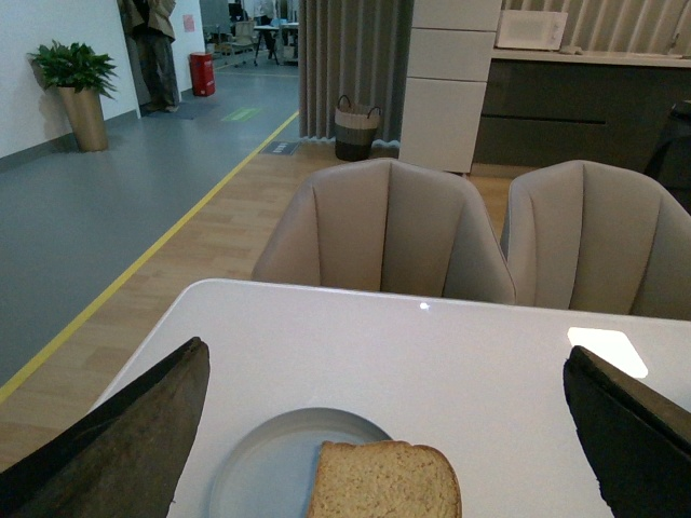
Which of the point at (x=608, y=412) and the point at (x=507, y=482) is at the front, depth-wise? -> The point at (x=608, y=412)
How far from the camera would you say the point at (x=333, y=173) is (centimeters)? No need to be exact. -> Approximately 82 centimetres
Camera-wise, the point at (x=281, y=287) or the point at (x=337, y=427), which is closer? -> The point at (x=337, y=427)
